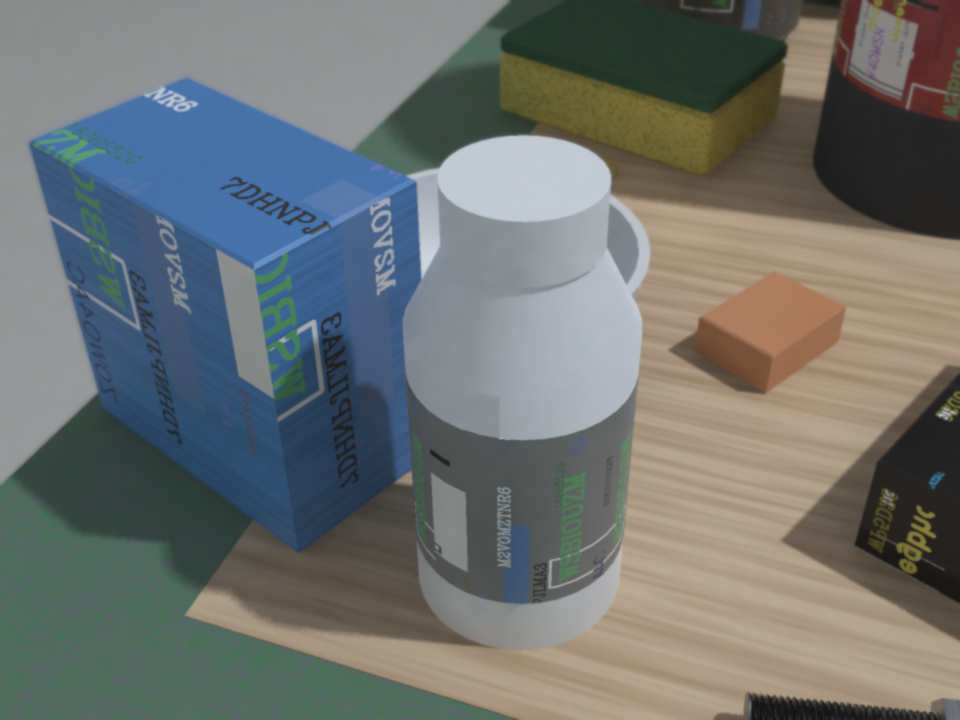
Is it more than 20 inches from the camera to the block at column 769, row 330?
No
The spot at column 344, row 410 vs the sponge at column 643, row 80, which is nearer the lens?
The spot at column 344, row 410
Could you estimate how far the box at column 241, row 297 is from the camera?
About 8.9 inches
what is distance of the spot at column 945, row 50 to the camera
About 13.2 inches
I need to know which is nearer the camera, the bottle at column 521, row 395 or the spot at column 494, row 46.
The bottle at column 521, row 395
how far away is the spot at column 644, row 404 from the camera in this shot
About 12.1 inches
What's the length of the vector from the bottle at column 521, row 395 to the sponge at column 643, row 80?
About 8.8 inches
